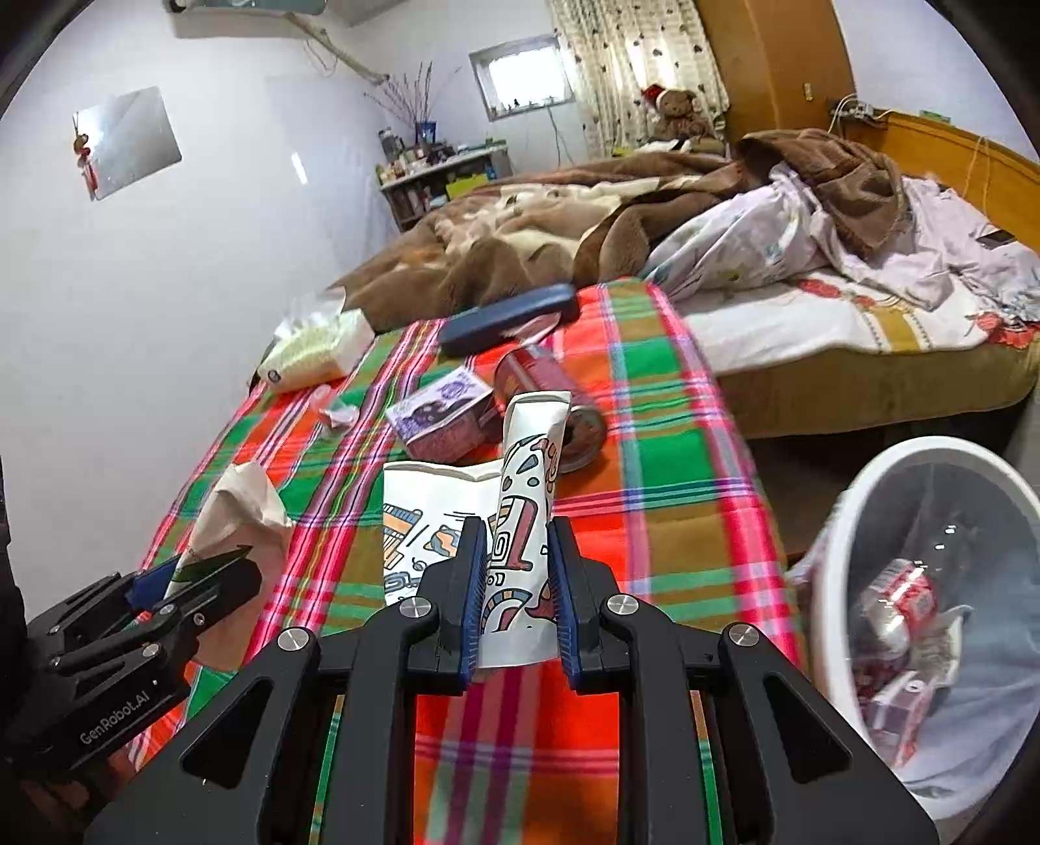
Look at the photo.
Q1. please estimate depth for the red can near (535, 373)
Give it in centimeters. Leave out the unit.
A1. 24.5

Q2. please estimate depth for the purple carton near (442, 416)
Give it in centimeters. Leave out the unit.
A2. 26.1

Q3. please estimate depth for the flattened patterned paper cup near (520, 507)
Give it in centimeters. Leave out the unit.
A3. 10.0

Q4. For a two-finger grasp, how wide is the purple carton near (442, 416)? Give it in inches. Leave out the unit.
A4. 2.6

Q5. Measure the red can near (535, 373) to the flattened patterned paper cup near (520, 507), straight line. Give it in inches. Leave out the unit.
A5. 6.1

